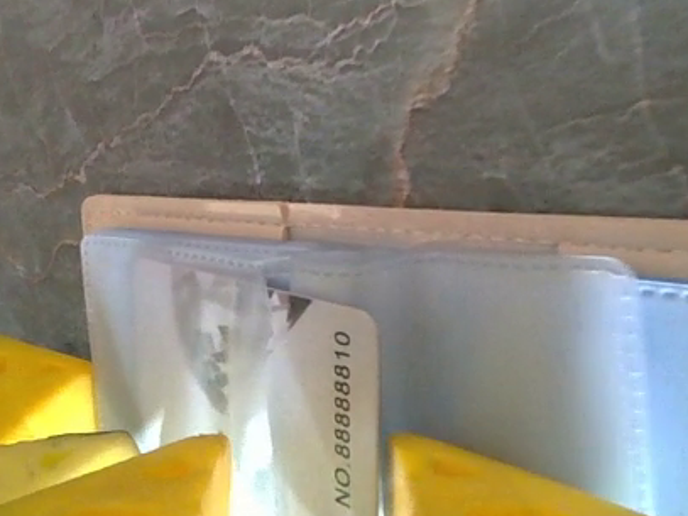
- i need the depth for the card holder at (436, 229)
A rough figure will do.
- 94 millimetres
- Can you measure the card holder at (436, 229) to the white credit card at (335, 410)? A rough figure will do.
- 29 millimetres
- How much distance separates the camera from the white credit card at (335, 410)? A rough figure will do.
- 92 millimetres
- I want the depth gap: how far behind point (125, 305) is point (22, 49)? A rough figure will do.
- 28 millimetres
- Between point (22, 49) and point (377, 352), how far is it? A rough figure will do.
- 119 millimetres
- In this picture, how far from the camera is point (374, 417)? A rough figure will do.
- 89 millimetres
- Is the separation between point (213, 5) and the camera under 50 millimetres? True or false?
- false
- In the actual world, point (125, 305) is how far from point (213, 5)? A rough figure will do.
- 57 millimetres
